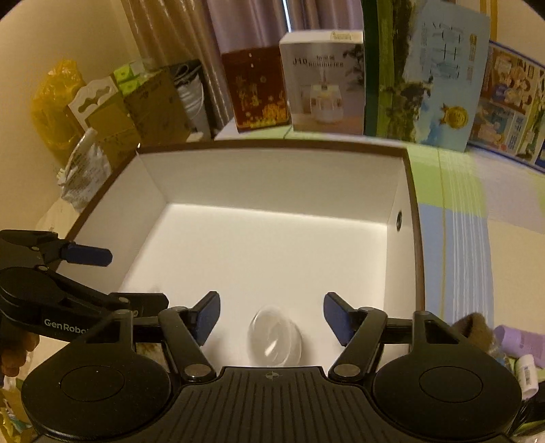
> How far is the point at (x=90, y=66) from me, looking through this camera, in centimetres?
The distance from the camera to the point at (x=90, y=66) is 99.4 centimetres.
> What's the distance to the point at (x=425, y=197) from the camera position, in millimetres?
Seen from the camera, the point at (x=425, y=197) lies at a depth of 317 millimetres.
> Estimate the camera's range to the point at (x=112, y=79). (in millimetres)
Looking through the camera, the point at (x=112, y=79) is about 973 millimetres away.
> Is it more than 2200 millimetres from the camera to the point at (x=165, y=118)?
no
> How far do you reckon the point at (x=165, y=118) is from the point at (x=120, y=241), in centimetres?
From the point at (x=165, y=118) to the point at (x=120, y=241) it is 94.5 centimetres.
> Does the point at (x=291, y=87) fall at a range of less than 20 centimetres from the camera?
no
